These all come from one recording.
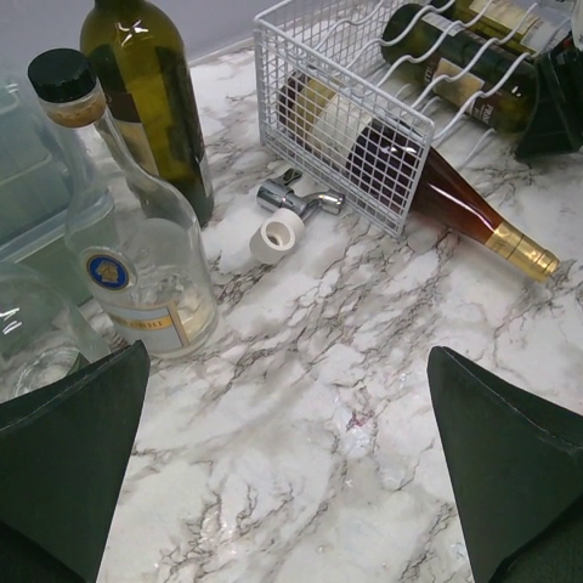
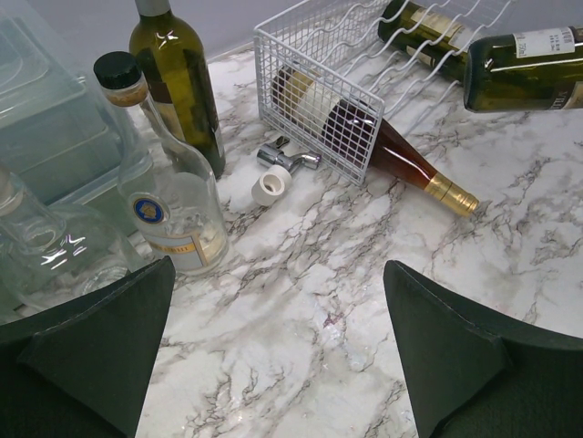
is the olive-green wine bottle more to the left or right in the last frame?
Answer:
left
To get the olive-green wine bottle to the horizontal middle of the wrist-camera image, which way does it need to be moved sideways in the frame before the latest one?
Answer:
right
